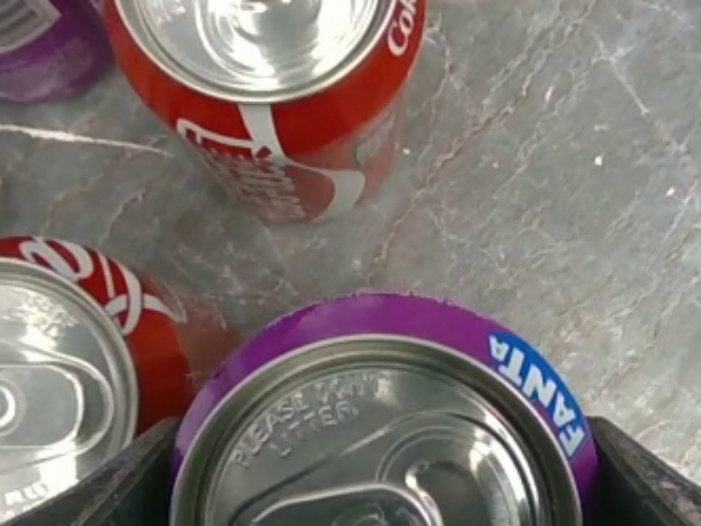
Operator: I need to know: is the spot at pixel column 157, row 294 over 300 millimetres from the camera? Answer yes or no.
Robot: No
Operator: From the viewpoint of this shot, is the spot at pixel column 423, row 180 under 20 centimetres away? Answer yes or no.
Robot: No
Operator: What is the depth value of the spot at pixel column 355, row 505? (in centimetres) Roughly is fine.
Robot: 11 centimetres, roughly.
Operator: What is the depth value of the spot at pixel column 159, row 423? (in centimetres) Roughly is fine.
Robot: 14 centimetres.
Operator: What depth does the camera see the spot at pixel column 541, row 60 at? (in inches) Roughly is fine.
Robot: That's 11 inches.
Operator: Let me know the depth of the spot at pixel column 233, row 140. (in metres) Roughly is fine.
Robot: Maybe 0.17 metres.
